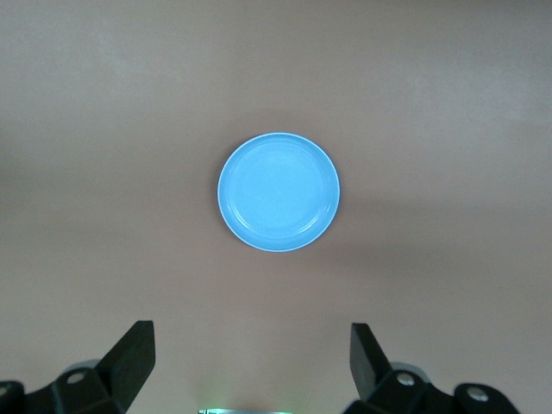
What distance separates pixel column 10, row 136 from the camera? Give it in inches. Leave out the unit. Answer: 21
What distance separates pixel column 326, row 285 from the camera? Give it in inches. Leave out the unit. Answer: 24
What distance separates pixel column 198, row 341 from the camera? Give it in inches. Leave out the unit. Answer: 25
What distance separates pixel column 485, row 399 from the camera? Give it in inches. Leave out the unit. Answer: 4
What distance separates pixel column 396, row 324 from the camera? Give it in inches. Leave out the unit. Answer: 25
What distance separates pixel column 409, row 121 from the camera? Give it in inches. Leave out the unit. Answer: 21
